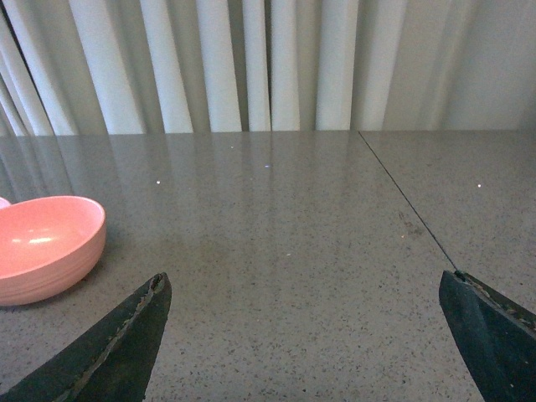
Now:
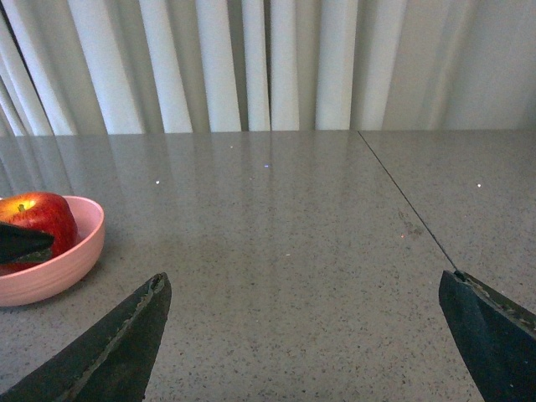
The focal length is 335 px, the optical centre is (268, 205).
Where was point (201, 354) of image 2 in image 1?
[202, 354]
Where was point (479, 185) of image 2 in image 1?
[479, 185]
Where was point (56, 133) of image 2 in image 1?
[57, 133]
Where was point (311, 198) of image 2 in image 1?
[311, 198]
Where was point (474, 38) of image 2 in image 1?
[474, 39]
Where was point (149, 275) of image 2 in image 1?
[150, 275]
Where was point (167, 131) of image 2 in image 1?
[167, 131]
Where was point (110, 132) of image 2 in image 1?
[110, 132]
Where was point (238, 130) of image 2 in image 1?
[238, 130]
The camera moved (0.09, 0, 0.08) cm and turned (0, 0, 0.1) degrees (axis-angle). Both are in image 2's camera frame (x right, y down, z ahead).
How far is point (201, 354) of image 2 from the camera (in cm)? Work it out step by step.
Same point in image 1: (202, 354)
Lens distortion: small
Corrected for the turn = (202, 354) rotated by (0, 0, -0.1) degrees = (202, 354)
Parallax in x = 202 - 201 = 1 px, too small to triangulate
Depth ≈ 25.6 cm
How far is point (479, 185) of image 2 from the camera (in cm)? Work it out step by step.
Same point in image 1: (479, 185)
Lens distortion: small
Corrected for the turn = (479, 185) rotated by (0, 0, -0.1) degrees = (479, 185)
Parallax in x = 479 - 479 = 0 px, too small to triangulate
Depth ≈ 48.8 cm
